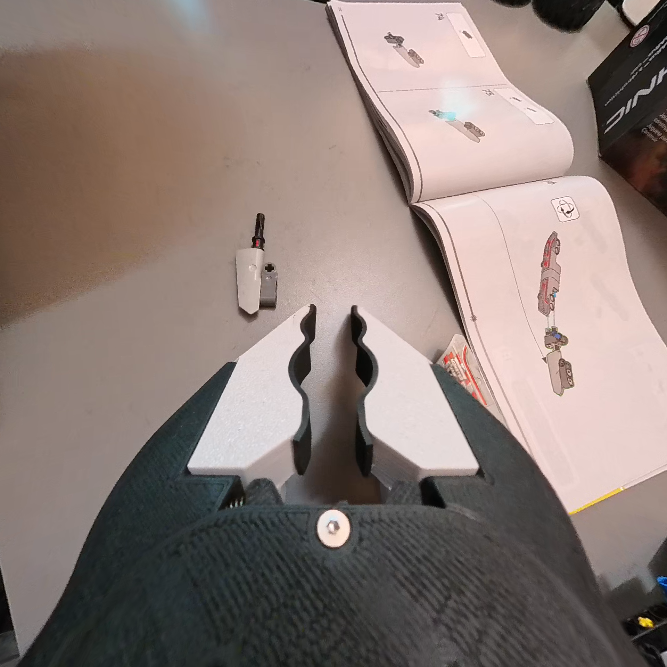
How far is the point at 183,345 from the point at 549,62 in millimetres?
373

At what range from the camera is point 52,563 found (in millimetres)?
112

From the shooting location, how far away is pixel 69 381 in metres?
0.131

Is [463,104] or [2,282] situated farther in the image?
[463,104]

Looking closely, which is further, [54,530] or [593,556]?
[593,556]

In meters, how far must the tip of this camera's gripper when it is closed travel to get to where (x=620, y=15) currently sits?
0.438

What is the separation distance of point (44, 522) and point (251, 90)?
0.265 metres

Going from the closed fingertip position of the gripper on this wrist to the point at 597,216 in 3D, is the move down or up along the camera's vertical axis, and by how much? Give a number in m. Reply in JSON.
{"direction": "up", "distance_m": 0.061}

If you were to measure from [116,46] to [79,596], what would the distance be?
0.297 metres

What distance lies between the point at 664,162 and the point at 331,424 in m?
0.289

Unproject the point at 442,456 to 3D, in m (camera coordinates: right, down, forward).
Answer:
(0.026, 0.029, 0.066)

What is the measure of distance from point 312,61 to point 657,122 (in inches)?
9.52

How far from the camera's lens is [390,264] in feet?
0.558

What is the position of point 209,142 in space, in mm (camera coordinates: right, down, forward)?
(-79, -121, 178)

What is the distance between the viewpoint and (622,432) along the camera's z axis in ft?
0.516

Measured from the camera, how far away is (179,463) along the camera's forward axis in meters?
0.064

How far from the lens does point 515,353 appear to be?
162mm

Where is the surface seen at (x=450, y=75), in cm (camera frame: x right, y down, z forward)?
(9.2, -20.3, 22.0)

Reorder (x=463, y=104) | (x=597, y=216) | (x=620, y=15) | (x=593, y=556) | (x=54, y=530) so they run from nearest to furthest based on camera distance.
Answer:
(x=54, y=530)
(x=593, y=556)
(x=597, y=216)
(x=463, y=104)
(x=620, y=15)

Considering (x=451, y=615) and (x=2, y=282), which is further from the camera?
(x=2, y=282)

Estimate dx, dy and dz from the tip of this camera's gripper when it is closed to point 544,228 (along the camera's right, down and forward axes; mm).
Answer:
(131, -51, 21)

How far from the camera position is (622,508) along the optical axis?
0.146m

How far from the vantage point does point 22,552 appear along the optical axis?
11.2 cm

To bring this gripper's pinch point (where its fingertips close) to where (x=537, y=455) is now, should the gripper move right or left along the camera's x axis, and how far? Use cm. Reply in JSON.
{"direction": "right", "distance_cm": 10.8}

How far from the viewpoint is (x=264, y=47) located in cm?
20.7

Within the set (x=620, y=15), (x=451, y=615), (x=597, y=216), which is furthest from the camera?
(x=620, y=15)

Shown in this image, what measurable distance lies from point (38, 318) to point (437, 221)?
215 mm
